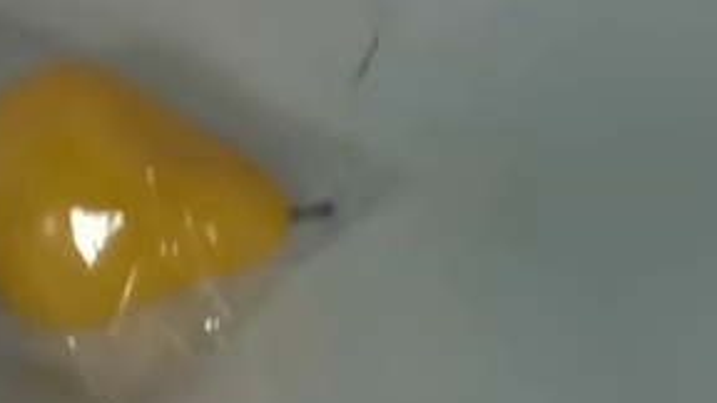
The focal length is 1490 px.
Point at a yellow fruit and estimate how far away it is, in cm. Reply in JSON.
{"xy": [108, 202], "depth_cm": 44.6}
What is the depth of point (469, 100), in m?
0.527
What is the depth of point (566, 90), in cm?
53.2
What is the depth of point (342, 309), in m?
0.481
